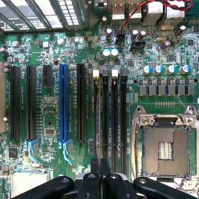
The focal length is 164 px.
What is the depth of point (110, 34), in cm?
18.6
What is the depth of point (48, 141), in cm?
20.0
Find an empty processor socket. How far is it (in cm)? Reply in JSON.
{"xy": [165, 145], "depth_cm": 18.5}
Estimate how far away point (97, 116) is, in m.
0.192
